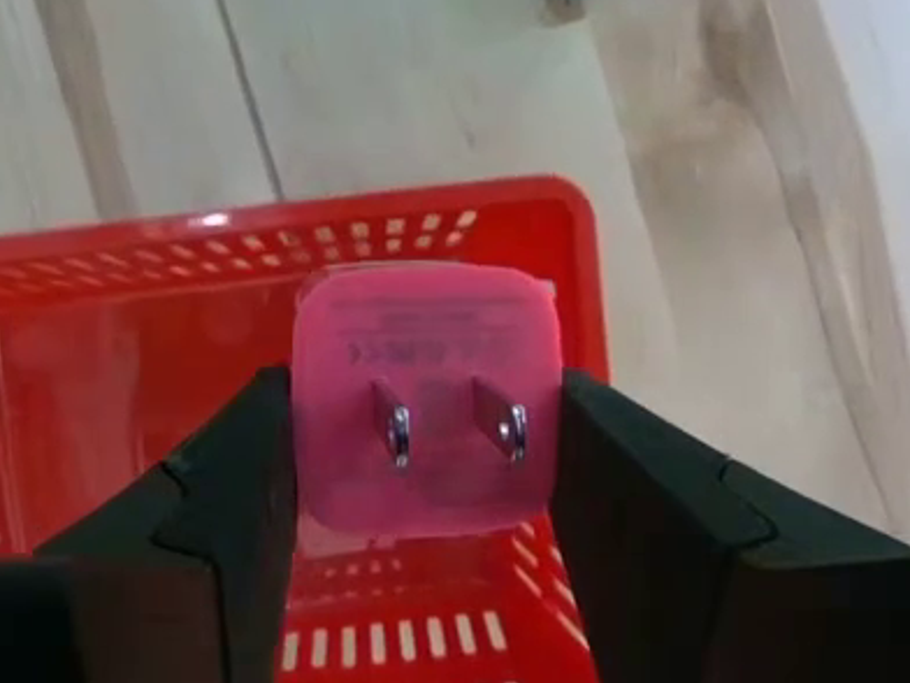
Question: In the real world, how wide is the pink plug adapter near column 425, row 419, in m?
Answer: ~0.034 m

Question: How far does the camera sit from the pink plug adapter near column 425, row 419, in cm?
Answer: ~9.5 cm

